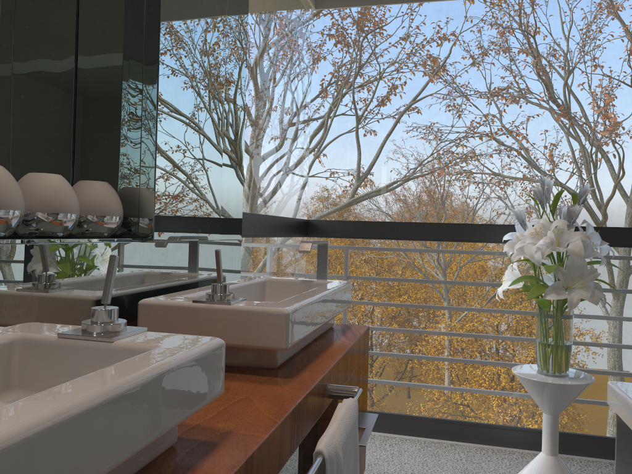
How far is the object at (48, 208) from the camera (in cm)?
112.8
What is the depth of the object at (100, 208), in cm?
128.1
